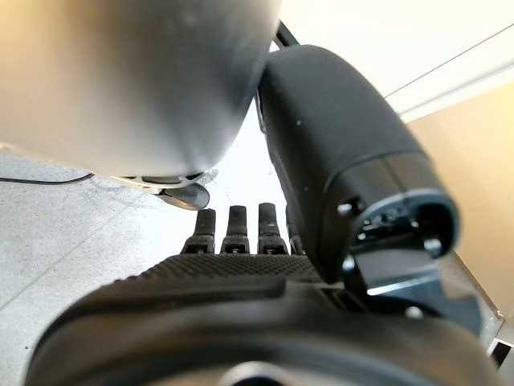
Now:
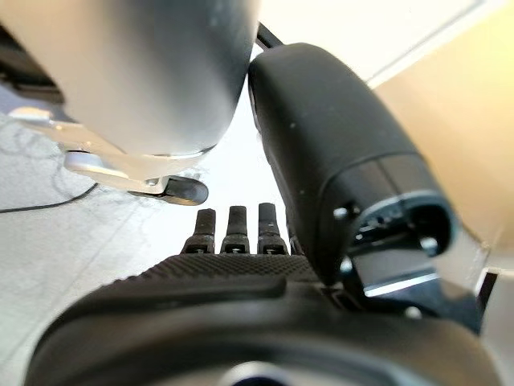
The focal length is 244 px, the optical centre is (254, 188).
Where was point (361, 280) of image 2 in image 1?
on the gripper
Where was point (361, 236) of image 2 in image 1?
on the gripper
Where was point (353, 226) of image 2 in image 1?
on the gripper
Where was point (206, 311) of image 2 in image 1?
on the gripper
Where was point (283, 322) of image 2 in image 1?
on the gripper
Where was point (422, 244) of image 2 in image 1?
on the gripper
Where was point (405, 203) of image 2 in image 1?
on the gripper
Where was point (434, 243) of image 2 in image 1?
on the gripper
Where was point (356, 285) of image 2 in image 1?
on the gripper
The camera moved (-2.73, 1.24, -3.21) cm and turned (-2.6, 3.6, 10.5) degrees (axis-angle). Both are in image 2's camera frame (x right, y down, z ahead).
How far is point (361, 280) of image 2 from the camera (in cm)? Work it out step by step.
Match in image 1: it moves with the camera, so can't triangulate
Estimated depth: about 5.4 cm
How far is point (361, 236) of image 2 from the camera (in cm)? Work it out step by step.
Match in image 1: it moves with the camera, so can't triangulate
Estimated depth: about 5.6 cm
